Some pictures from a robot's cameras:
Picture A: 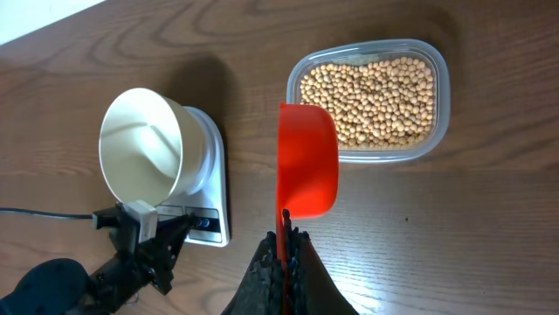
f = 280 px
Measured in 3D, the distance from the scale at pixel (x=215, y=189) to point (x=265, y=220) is 90 mm.
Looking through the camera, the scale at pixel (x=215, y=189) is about 434 mm away.
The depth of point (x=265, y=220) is 422 mm.
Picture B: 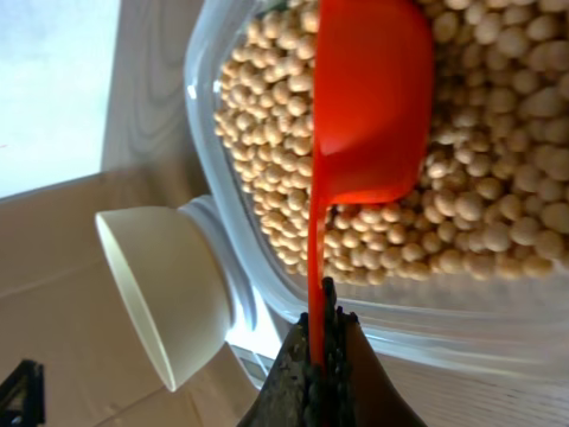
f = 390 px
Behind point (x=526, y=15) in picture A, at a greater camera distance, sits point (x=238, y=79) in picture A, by 148 mm.
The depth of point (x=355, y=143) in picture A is 303 mm.
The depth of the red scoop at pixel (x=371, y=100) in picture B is 94 mm.
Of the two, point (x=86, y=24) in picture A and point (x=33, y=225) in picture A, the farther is point (x=33, y=225) in picture A.
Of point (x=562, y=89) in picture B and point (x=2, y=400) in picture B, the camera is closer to point (x=562, y=89) in picture B.
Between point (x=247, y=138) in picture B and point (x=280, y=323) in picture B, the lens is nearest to point (x=247, y=138) in picture B.
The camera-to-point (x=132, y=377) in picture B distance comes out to 1042 mm.
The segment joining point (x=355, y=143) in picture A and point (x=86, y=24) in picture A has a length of 628 mm.
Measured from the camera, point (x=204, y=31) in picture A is 461 mm away.
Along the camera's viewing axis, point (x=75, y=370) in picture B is 992 mm out.
